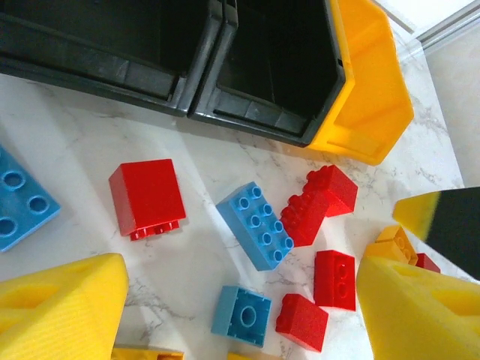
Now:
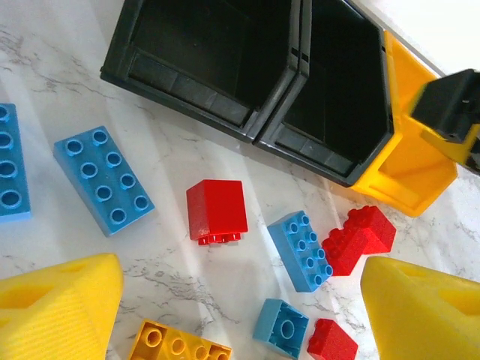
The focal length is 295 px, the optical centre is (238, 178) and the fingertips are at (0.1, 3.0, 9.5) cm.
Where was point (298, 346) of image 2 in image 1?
[263, 331]
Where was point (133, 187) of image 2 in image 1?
[23, 186]
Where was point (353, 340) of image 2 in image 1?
[323, 310]
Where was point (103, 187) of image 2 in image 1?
out of view
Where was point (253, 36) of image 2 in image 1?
out of view
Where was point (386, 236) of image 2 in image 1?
[348, 196]
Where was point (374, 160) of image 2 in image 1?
[329, 113]
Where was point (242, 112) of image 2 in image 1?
[166, 80]
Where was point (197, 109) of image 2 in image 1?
[107, 86]
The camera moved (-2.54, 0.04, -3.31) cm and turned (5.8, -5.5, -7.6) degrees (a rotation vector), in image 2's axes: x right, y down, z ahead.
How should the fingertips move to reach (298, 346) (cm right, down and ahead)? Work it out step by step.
Match in image 1: (263, 331)
Lens distortion: small
With the camera's turn undone = (263, 331) rotated by (-5.8, 5.5, 7.6) degrees = (270, 377)
Disparity in y = 377 - 346 = 31 px
Pixels from centre = 377 - 178 = 199 px
Depth = (focal length * move down - pixels from centre * move ahead) / disparity = (295 * 0.04 - 199 * (-3.31)) / 31 = (11.8 - (-658.69)) / 31 = 670.49 / 31 = 21.6 cm
Right of the camera = (x - centre x) * depth / focal length = (298 - 238) * 21.6 / 295 = 4.4 cm
Down from the camera = (y - centre y) * depth / focal length = (346 - 178) * 21.6 / 295 = 12.3 cm
Offset = (right, down, depth) - fingertips = (4.4, 12.3, 21.6) - (0.1, 3.0, 9.5) = (4.3, 9.3, 12.1) cm
Between the fingers? no
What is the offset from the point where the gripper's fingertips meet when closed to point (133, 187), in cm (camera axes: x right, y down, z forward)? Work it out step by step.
Match in image 1: (23, 186)
Lens distortion: small
With the camera's turn undone = (23, 186) rotated by (-5.8, 5.5, 7.6) degrees = (62, 189)
Disparity in x = 62 - 133 = -71 px
Pixels from centre = 62 - 238 = -176 px
Depth = (focal length * move right - pixels from centre * move ahead) / disparity = (295 * (-2.54) - (-176) * (-3.31)) / (-71) = (-749.3 - 582.56) / (-71) = -1331.86 / (-71) = 18.8 cm
Right of the camera ≈ -6.8 cm
Down from the camera ≈ 0.5 cm
Offset = (right, down, depth) - fingertips = (-6.8, 0.5, 18.8) - (0.1, 3.0, 9.5) = (-6.9, -2.5, 9.3) cm
Between the fingers? no
